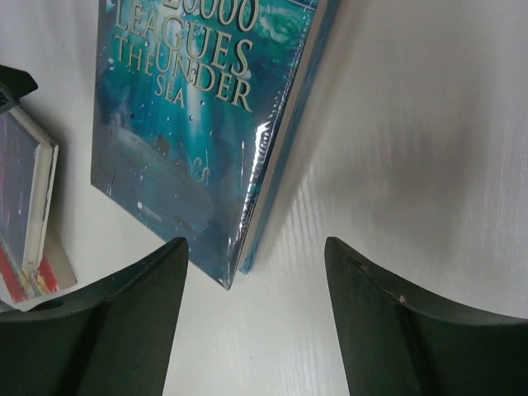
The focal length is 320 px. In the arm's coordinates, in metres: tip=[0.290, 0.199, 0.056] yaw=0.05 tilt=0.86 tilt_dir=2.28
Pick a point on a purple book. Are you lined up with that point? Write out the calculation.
Purple book: at (25, 198)
Going straight down, the gripper lands at: (301, 222)
Error right in the picture ≈ -0.286 m
Error up in the picture ≈ -0.019 m, after correcting for the viewing angle (in raw pixels, the point is above the landing spot)
Picture right, in the arm's axes = (cos(yaw), sin(yaw)) = (cos(0.05), sin(0.05)) = (0.999, 0.050)
Picture up, in the arm's axes = (-sin(yaw), cos(yaw)) = (-0.050, 0.999)
Move = error right × picture right + error up × picture up = -0.286 × (0.999, 0.050) + (-0.019) × (-0.050, 0.999) = (-0.285, -0.033) m
New position = tip + move = (0.290, 0.199) + (-0.285, -0.033) = (0.005, 0.166) m
Length of the move = √((-0.285)² + (-0.033)²) = 0.287 m
Lined up (within 0.02 m)? 0.287 ≥ 0.02, so no
